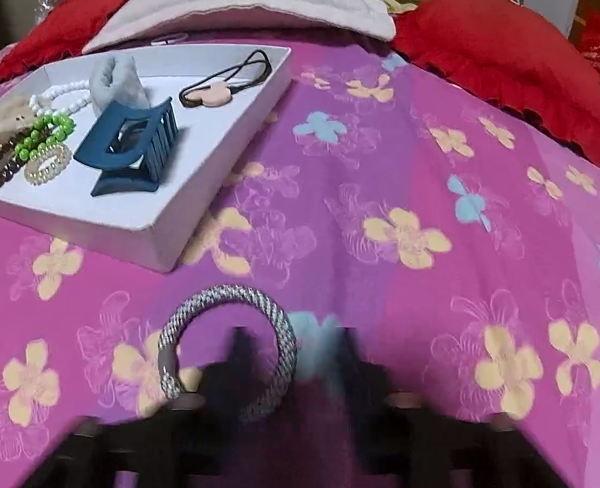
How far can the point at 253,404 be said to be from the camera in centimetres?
11.0

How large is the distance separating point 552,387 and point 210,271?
173 mm

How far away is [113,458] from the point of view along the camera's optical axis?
0.188 feet

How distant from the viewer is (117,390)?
0.110m

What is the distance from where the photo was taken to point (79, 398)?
106 millimetres

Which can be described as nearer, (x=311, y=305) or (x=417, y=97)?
(x=311, y=305)

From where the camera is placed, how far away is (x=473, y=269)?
151mm

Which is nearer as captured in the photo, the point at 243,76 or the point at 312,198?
the point at 312,198

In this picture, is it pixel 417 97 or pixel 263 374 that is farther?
pixel 417 97

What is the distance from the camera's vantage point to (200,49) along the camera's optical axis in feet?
0.842

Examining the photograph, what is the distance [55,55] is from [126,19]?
17.9 cm

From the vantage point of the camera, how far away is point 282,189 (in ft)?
0.593

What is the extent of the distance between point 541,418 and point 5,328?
26.6cm

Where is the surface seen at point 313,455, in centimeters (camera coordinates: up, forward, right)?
(-7.5, 10.0, 0.5)

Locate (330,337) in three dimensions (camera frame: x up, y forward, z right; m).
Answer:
(-0.037, 0.128, 0.012)

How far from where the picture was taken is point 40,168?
194 millimetres

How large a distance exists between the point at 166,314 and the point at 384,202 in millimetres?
125
